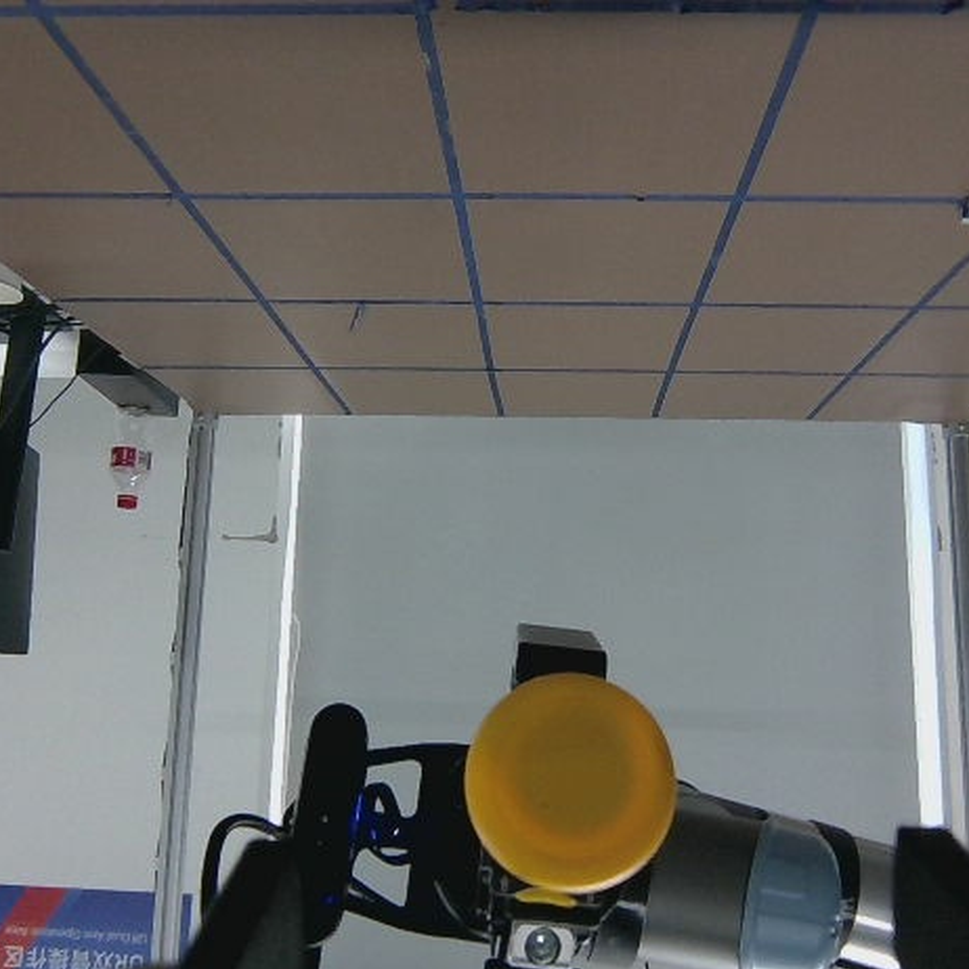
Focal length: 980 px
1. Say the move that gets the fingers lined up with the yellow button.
left 3 millimeters and up 8 millimeters
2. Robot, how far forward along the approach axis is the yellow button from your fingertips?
18 millimeters
